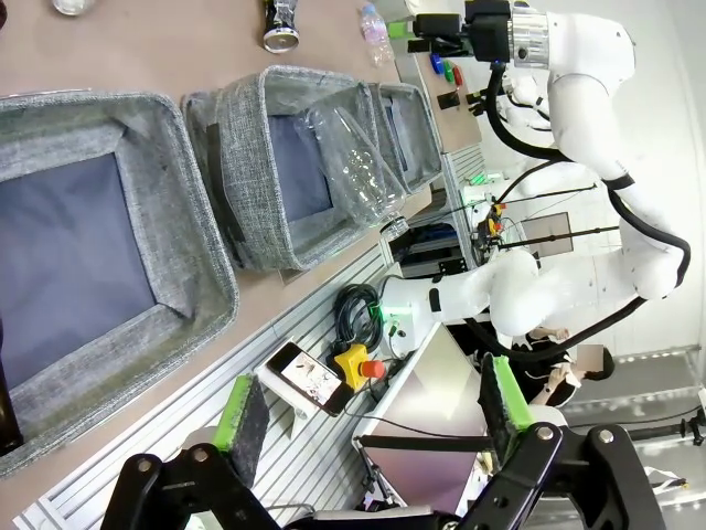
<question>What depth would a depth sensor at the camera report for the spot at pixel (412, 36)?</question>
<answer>about 493 mm</answer>
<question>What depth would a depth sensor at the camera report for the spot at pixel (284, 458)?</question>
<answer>about 661 mm</answer>
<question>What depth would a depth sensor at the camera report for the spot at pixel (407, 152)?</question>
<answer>about 943 mm</answer>
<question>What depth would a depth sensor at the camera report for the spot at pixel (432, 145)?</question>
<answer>about 956 mm</answer>
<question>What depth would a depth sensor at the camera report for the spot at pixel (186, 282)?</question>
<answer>about 377 mm</answer>
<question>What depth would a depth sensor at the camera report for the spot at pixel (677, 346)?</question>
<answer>about 2828 mm</answer>
